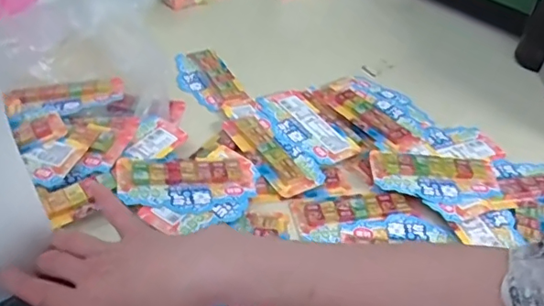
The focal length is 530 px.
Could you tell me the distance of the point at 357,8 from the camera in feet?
3.15

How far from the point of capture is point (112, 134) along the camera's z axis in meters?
0.59

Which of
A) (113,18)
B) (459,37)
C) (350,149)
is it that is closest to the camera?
(350,149)

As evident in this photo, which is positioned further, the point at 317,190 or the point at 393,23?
the point at 393,23

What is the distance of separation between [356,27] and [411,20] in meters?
0.11

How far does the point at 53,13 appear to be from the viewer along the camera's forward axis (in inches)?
23.77

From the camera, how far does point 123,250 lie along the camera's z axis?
330 mm

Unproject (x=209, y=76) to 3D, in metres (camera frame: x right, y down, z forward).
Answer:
(-0.089, -0.108, 0.745)

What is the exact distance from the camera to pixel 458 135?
69.1 cm

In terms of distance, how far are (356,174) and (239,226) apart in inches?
6.56

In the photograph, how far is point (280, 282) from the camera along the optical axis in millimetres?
284

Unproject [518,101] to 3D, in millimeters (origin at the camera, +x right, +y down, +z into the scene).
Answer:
(378, -79, 807)

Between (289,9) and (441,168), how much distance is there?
469mm

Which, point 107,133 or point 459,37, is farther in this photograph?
point 459,37

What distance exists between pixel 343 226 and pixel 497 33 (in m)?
0.56

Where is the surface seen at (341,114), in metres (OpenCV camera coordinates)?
(0.092, -0.050, 0.701)

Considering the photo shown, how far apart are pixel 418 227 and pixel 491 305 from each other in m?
0.30

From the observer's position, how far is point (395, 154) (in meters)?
0.62

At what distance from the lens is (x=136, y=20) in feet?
2.43

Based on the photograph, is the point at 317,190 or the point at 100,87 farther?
the point at 100,87

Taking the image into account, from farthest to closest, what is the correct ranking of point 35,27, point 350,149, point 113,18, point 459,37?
point 459,37 > point 113,18 > point 350,149 > point 35,27

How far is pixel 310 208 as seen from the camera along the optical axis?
57.8 centimetres

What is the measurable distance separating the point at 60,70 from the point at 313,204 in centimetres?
38.9
